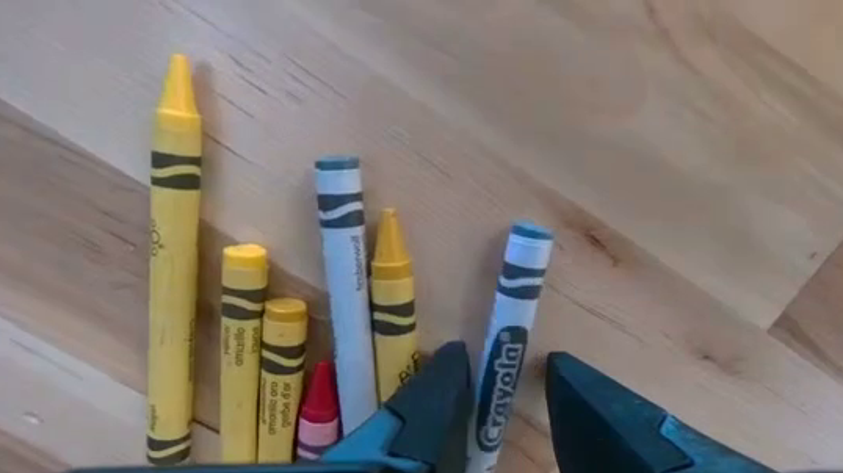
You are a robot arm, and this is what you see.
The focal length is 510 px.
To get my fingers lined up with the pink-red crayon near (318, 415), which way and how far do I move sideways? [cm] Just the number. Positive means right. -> -4
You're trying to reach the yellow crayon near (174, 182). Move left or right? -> left
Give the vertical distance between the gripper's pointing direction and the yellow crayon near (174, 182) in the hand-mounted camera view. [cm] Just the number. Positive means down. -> -4
